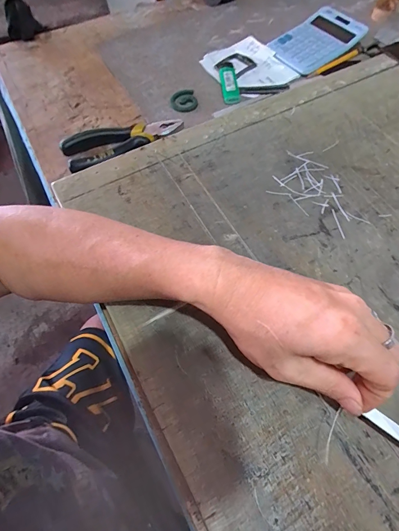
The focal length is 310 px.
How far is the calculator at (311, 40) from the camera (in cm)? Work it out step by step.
Opposite edges: (283, 63), (351, 17)
Physical span across the view ≈ 12.9 cm
Span in pixels = √((351 - 283)² + (63 - 17)²) = 82 px
Distance from the camera = focal length × physical span / span in pixels = 310 × 12.9 / 82 = 48.8 cm
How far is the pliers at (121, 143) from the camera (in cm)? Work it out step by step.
Opposite edges: (68, 166), (182, 121)
Physical span across the view ≈ 15.9 cm
Span in pixels = √((182 - 68)² + (166 - 121)²) = 123 px
Distance from the camera = focal length × physical span / span in pixels = 310 × 15.9 / 123 = 40.1 cm
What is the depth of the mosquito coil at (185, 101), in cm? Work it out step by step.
Opposite edges: (170, 101), (197, 101)
Physical span across the view ≈ 4.0 cm
Span in pixels = 197 - 170 = 27 px
Distance from the camera = focal length × physical span / span in pixels = 310 × 4.0 / 27 = 45.9 cm
